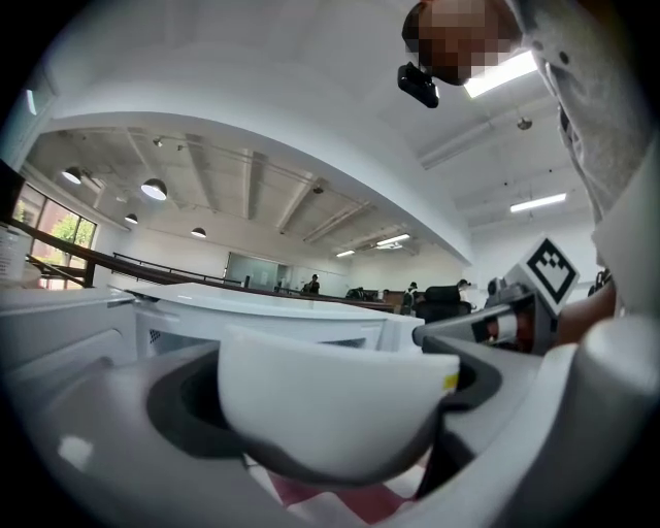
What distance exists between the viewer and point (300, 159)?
1210 millimetres

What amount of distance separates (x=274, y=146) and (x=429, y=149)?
2.60m

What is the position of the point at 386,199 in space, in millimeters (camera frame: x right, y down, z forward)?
(613, -723, 1629)

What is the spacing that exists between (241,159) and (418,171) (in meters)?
3.50

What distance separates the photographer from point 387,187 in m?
1.65

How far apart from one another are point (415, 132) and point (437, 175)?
1069 mm

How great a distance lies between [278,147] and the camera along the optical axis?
1090 mm

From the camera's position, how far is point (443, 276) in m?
4.10

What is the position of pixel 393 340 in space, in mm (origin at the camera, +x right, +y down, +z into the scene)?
(103, 130, 234)

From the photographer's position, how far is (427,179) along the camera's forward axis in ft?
7.69

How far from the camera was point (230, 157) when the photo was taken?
2617 mm

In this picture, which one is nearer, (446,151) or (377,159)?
(377,159)

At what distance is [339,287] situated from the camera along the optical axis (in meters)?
5.57

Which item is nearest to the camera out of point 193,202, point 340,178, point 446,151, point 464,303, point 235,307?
point 235,307

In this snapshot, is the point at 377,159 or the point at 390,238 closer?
the point at 377,159

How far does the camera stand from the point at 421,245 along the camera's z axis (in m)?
4.86

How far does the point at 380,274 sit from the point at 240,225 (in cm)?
551.2
